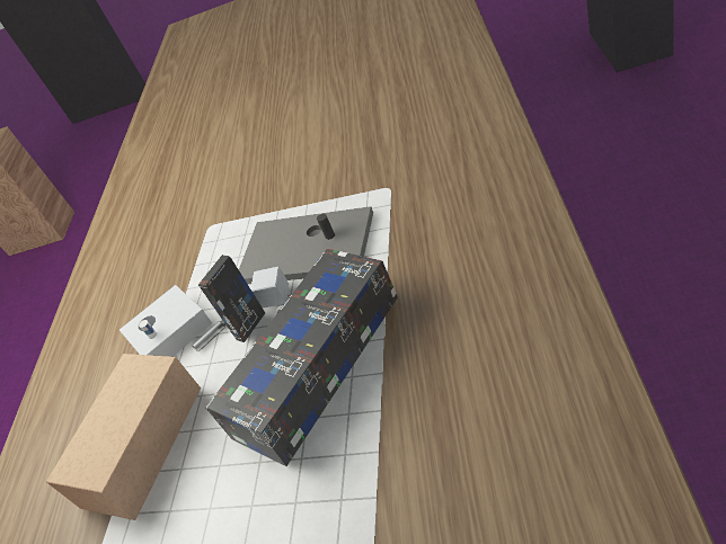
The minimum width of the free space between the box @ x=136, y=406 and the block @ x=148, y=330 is 18 millimeters.
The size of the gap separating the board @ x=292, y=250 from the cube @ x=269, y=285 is 7 millimeters.
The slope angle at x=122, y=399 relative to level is 0°.
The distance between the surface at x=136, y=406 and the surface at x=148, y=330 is 132 millimeters.
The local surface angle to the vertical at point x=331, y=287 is 90°.
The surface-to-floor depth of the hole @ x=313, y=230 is 8 millimeters.
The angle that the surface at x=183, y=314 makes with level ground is 1°.
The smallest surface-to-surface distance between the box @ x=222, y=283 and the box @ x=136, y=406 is 72 millimeters.
